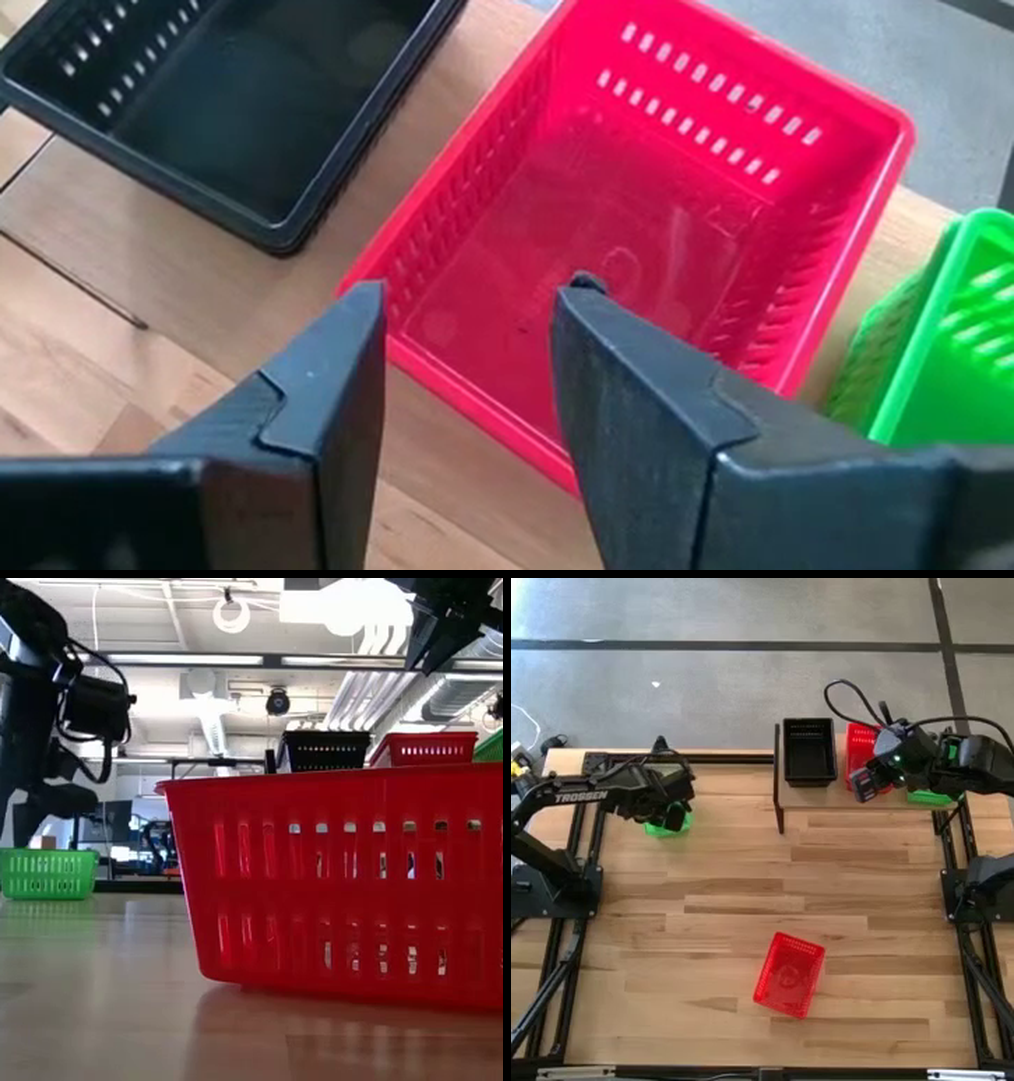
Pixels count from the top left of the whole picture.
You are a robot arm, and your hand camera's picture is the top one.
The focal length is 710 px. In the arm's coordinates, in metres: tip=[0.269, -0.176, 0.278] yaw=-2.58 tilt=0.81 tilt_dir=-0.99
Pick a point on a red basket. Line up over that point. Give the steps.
Red basket: at (651, 240)
Spot straight below the gripper: (451, 398)
Offset right in the image ≈ 0.083 m
Offset up in the image ≈ 0.072 m
Image right, in the arm's axes = (cos(yaw), sin(yaw)) = (cos(-2.58), sin(-2.58)) = (-0.846, -0.533)
Image up, in the arm's axes = (-sin(yaw), cos(yaw)) = (0.533, -0.846)
Move = offset right × image right + offset up × image up = 0.083 × (-0.846, -0.533) + 0.072 × (0.533, -0.846) = (-0.032, -0.105) m
Goal = tip + move = (0.269, -0.176) + (-0.032, -0.105) = (0.237, -0.281) m
Length of the move = √((-0.032)² + (-0.105)²) = 0.110 m
Already lined up (within 0.02 m)? 0.110 ≥ 0.02, so no
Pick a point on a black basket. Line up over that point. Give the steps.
Black basket: at (259, 24)
Spot straight below the gripper: (451, 398)
Offset right in the image ≈ -0.075 m
Offset up in the image ≈ 0.159 m
Image right, in the arm's axes = (cos(yaw), sin(yaw)) = (cos(-2.58), sin(-2.58)) = (-0.846, -0.533)
Image up, in the arm's axes = (-sin(yaw), cos(yaw)) = (0.533, -0.846)
Move = offset right × image right + offset up × image up = -0.075 × (-0.846, -0.533) + 0.159 × (0.533, -0.846) = (0.148, -0.095) m
Goal = tip + move = (0.269, -0.176) + (0.148, -0.095) = (0.417, -0.271) m
Length of the move = √(0.148² + (-0.095)²) = 0.176 m
Already lined up (within 0.02 m)? 0.176 ≥ 0.02, so no
